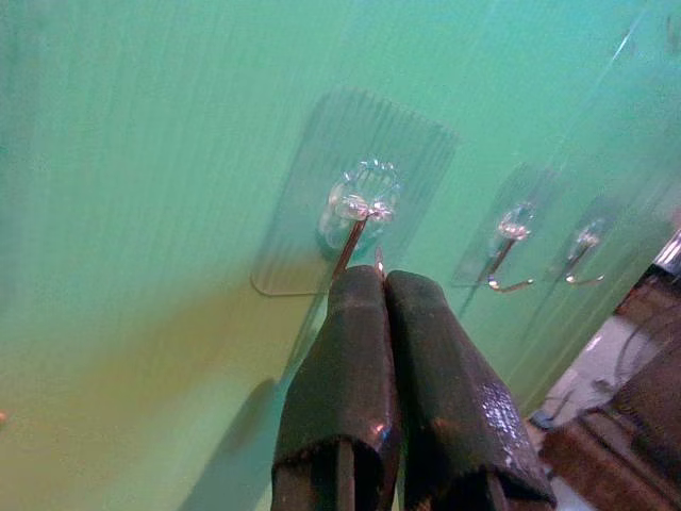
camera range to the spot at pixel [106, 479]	10.9 centimetres
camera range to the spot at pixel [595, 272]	30.5 centimetres
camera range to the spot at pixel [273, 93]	7.9 centimetres
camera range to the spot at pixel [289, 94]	8.1 centimetres
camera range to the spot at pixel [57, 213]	6.8 centimetres
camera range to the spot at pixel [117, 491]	11.3 centimetres
